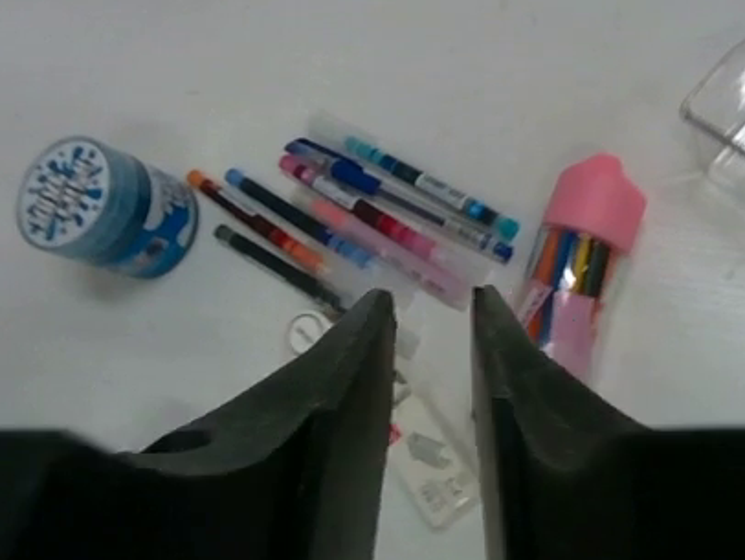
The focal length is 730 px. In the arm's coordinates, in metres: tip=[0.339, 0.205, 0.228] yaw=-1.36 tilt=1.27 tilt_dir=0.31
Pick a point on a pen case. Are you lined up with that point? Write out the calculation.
Pen case: pixel (584, 245)
Where the gripper would land if lowered straight down: (593, 406)
Offset right in the image ≈ 0.007 m
Offset up in the image ≈ 0.062 m
Image right, in the arm's axes = (cos(yaw), sin(yaw)) = (cos(-1.36), sin(-1.36)) = (0.209, -0.978)
Image up, in the arm's axes = (-sin(yaw), cos(yaw)) = (0.978, 0.209)
Move = offset right × image right + offset up × image up = 0.007 × (0.209, -0.978) + 0.062 × (0.978, 0.209) = (0.062, 0.006) m
Goal = tip + move = (0.339, 0.205) + (0.062, 0.006) = (0.401, 0.211) m
Length of the move = √(0.062² + 0.006²) = 0.062 m
Lined up (within 0.02 m)? 0.062 ≥ 0.02, so no
